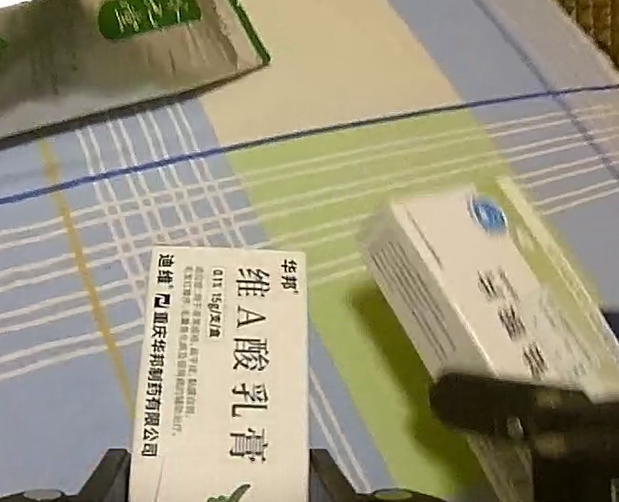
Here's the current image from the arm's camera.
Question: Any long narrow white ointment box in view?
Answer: Yes.

